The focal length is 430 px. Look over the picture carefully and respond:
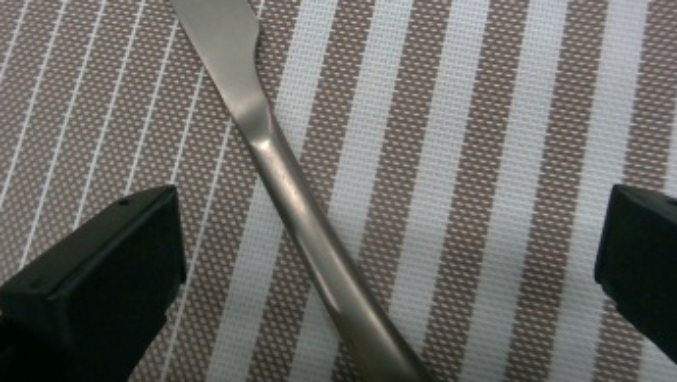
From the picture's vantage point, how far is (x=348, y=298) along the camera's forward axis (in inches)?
4.55

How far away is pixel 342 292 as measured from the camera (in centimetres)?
11.6

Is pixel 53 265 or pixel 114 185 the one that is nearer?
pixel 53 265

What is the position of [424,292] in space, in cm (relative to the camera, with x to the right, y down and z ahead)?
(2.4, 2.8, 11.8)

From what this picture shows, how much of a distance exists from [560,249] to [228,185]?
95 mm

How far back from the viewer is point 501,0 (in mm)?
125

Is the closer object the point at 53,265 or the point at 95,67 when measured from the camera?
the point at 53,265

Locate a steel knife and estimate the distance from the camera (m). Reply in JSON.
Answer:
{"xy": [267, 136], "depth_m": 0.124}

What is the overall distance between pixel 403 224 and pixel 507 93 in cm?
4.9

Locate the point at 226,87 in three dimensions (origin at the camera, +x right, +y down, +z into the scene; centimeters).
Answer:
(-3.3, -3.1, 12.7)

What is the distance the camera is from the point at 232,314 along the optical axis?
0.398 feet

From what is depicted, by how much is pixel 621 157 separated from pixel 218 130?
0.382 feet

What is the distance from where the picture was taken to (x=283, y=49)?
5.04 inches

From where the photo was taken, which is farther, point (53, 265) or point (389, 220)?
point (389, 220)

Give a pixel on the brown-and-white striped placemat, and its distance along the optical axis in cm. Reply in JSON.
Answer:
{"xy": [522, 87], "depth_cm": 12.2}

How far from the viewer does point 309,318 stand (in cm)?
12.0

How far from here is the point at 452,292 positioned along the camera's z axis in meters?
0.118

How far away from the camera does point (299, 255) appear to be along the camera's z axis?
0.120 m
